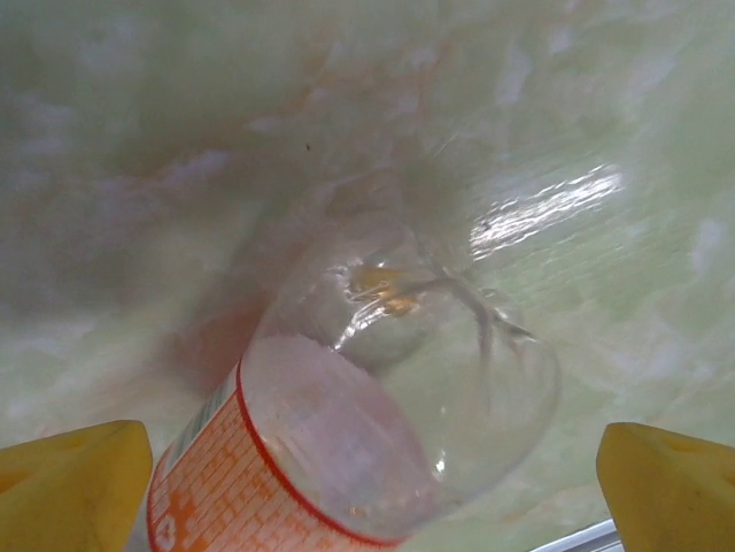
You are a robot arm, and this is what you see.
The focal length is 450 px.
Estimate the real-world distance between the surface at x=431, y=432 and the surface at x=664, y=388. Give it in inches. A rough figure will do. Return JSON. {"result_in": 3}
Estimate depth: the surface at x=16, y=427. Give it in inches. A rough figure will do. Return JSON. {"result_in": 5}
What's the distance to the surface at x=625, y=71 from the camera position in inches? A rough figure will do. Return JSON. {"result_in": 5}
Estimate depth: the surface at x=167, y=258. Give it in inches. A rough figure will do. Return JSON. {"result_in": 5}
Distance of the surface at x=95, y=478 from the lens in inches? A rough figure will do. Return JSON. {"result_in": 3}
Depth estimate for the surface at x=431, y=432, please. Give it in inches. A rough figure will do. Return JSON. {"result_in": 6}
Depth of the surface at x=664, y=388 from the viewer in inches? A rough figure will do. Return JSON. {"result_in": 6}
